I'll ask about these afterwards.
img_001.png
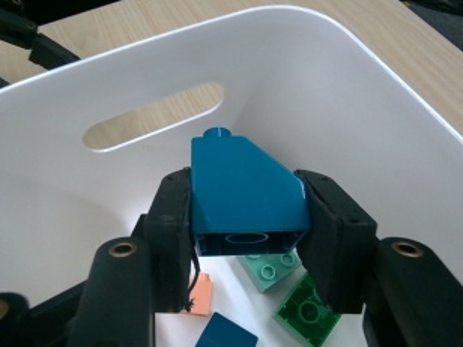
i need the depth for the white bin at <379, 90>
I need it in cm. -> 14.2
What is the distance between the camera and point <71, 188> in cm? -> 18.7
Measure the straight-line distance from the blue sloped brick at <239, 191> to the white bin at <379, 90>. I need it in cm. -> 8.6
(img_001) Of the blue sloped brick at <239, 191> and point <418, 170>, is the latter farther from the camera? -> yes
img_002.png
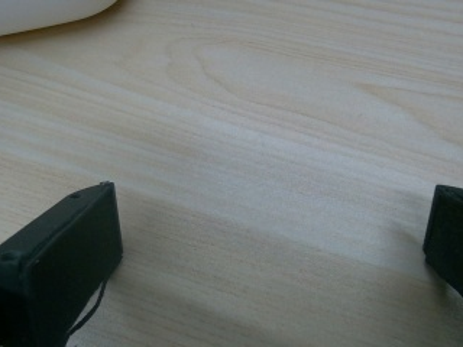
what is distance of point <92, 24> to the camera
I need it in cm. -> 14.8
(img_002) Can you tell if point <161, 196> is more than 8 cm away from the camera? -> yes
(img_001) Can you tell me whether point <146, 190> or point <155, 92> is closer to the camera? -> point <155, 92>
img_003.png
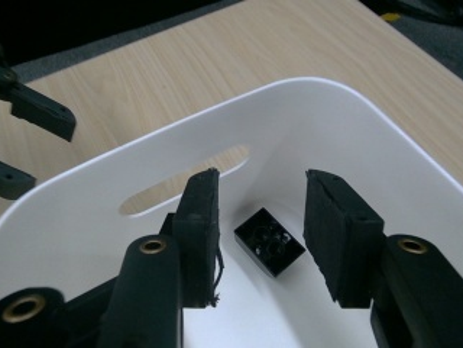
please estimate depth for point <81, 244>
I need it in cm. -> 16.7
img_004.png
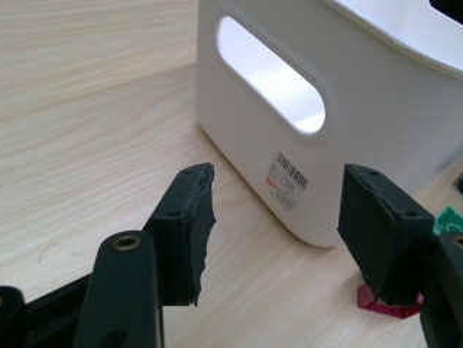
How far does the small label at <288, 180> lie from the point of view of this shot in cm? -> 17.9
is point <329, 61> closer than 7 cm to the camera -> no
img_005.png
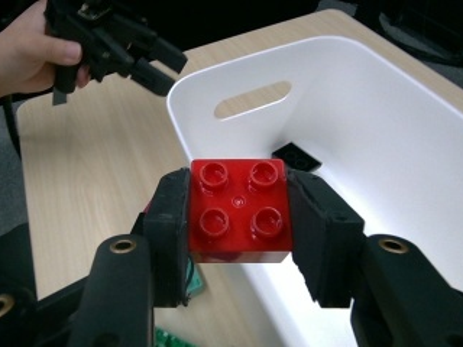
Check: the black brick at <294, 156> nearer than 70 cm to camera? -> yes
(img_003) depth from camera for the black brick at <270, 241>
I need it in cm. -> 23.4
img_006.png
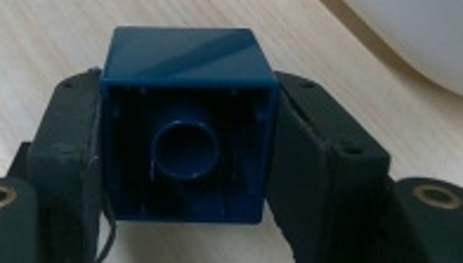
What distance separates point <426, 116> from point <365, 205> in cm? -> 6.9
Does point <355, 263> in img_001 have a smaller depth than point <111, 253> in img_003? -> yes
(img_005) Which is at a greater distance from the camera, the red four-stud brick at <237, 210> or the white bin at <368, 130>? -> white bin
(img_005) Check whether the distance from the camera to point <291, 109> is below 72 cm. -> yes
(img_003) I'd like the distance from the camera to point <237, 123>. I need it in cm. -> 16.2
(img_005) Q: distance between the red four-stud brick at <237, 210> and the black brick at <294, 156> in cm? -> 26.3
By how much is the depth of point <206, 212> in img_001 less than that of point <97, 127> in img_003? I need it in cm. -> 24.0
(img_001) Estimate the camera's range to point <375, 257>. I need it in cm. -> 7.3
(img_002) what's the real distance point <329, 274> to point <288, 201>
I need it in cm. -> 2.5
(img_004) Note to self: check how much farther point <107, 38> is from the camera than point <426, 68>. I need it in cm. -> 22.9
